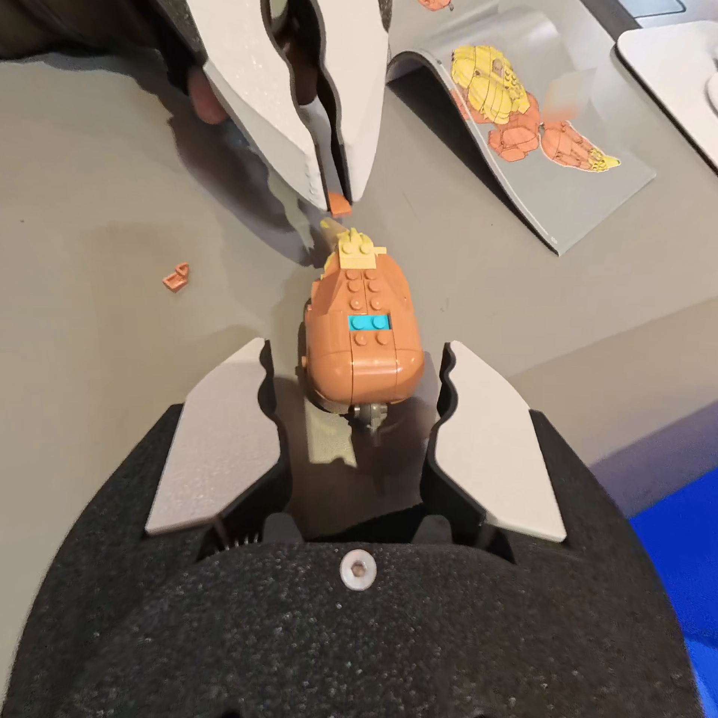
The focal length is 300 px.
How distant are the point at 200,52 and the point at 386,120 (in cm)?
15.2

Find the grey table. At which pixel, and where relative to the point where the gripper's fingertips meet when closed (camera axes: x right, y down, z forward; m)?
(97, 155), offset (-0.149, -0.108, 0.028)

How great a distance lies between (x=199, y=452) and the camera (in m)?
0.073

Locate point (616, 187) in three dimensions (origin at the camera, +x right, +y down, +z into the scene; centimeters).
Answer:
(19.0, -12.7, 22.2)

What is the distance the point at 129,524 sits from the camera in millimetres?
59

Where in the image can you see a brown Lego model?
(365, 345)

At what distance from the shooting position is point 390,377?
109 millimetres

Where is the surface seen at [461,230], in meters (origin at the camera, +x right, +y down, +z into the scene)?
(0.066, -0.083, 0.194)

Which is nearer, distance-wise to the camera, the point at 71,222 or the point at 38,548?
the point at 38,548

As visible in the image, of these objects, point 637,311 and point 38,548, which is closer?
point 38,548

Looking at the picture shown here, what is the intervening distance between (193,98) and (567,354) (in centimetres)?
22.5

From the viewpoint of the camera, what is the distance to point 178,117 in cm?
18.8

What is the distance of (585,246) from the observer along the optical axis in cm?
20.4

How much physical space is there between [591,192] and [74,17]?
1.101ft

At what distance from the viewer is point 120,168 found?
17.2cm

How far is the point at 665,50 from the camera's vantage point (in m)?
0.280

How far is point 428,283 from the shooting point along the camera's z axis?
0.179 m

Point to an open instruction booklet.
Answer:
[543,147]

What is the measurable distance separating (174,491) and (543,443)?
9.0 cm

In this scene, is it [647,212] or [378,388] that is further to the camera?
[647,212]
